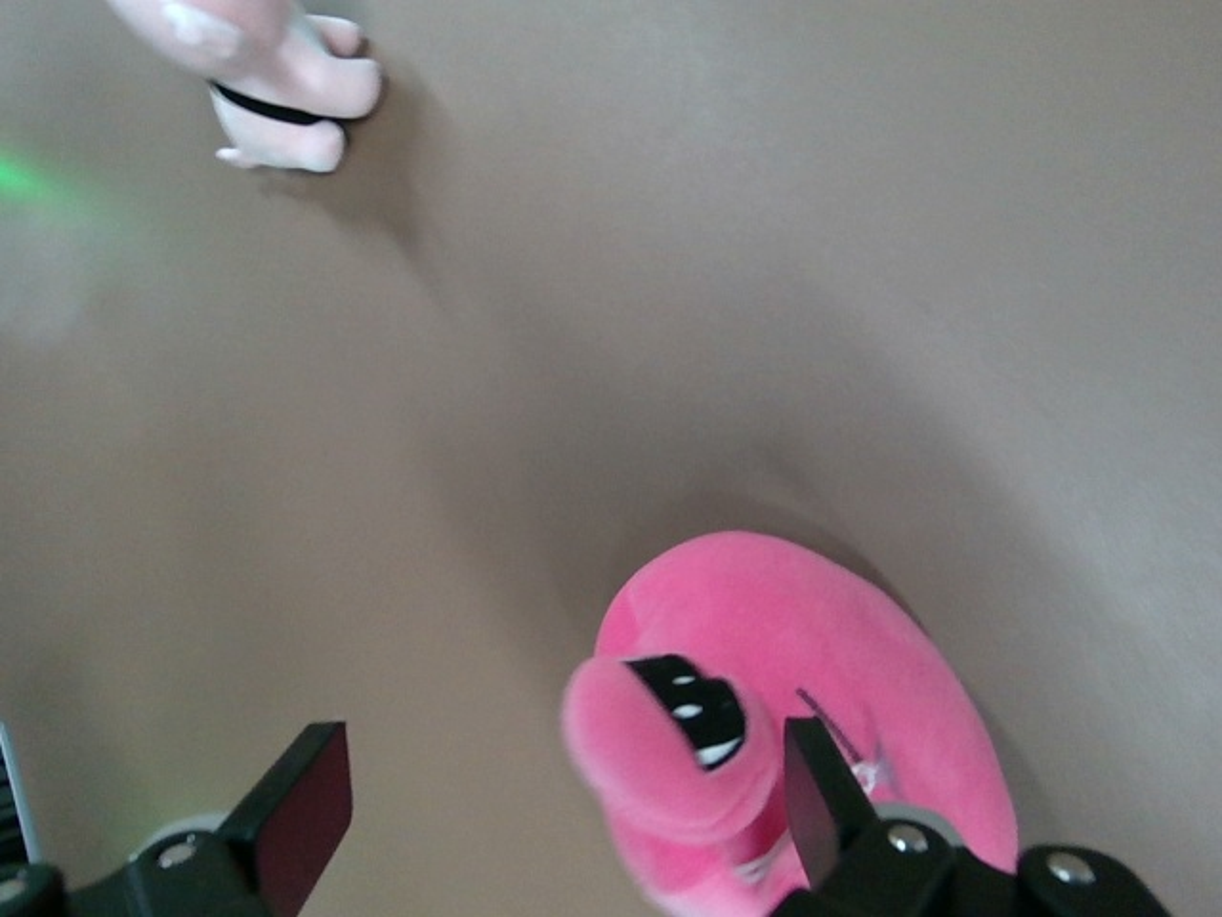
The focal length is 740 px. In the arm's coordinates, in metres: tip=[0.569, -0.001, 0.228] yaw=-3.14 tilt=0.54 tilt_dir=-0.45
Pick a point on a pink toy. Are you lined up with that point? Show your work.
Pink toy: pixel (736, 635)
Going straight down, the gripper lands at: (661, 690)
Offset right in the picture ≈ 0.004 m
Offset up in the picture ≈ 0.010 m
Picture right, in the arm's axes = (cos(yaw), sin(yaw)) = (cos(-3.14), sin(-3.14)) = (-1.000, -0.002)
Picture up, in the arm's axes = (-sin(yaw), cos(yaw)) = (0.002, -1.000)
Move = offset right · picture right + offset up · picture up = 0.004 · (-1.000, -0.002) + 0.010 · (0.002, -1.000) = (-0.004, -0.010) m
New position = tip + move = (0.569, -0.001) + (-0.004, -0.010) = (0.565, -0.011) m
Length of the move = √((-0.004)² + (-0.010)²) = 0.011 m
Lined up (within 0.02 m)? 0.011 < 0.02, so yes
